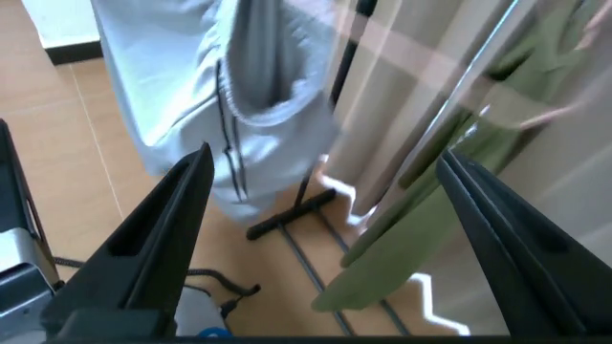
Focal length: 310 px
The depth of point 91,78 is 56 in.
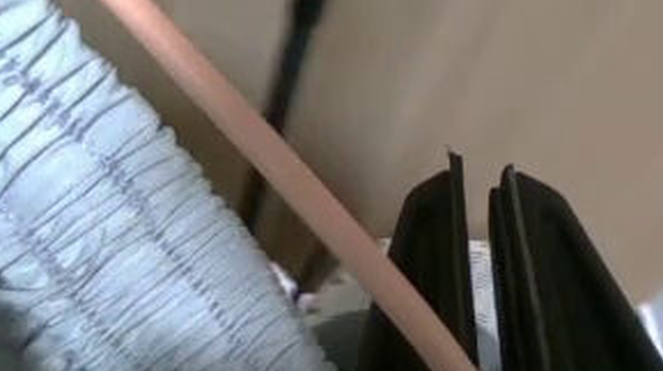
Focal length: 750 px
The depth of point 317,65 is 36 in.
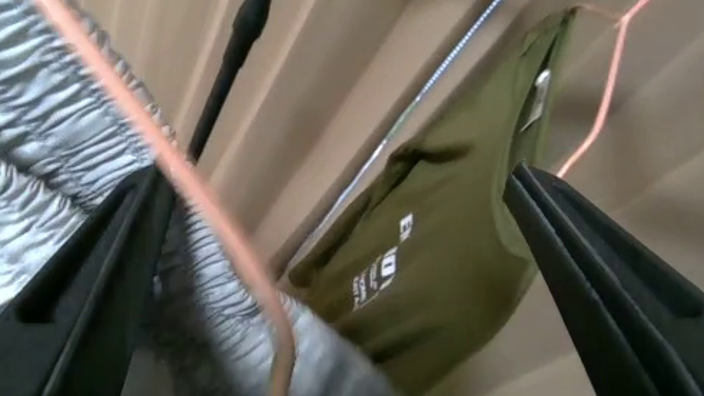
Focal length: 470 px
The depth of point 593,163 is 22 in.
